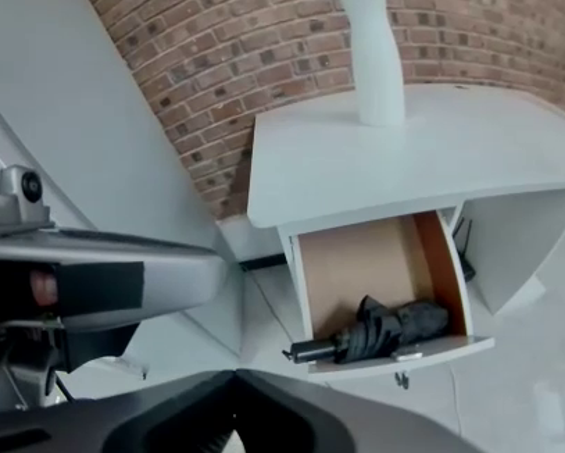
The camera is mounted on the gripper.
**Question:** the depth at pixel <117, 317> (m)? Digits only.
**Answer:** 0.060

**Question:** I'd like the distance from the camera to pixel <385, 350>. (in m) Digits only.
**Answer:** 0.300

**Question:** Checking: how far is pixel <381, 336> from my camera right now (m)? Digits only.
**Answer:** 0.299

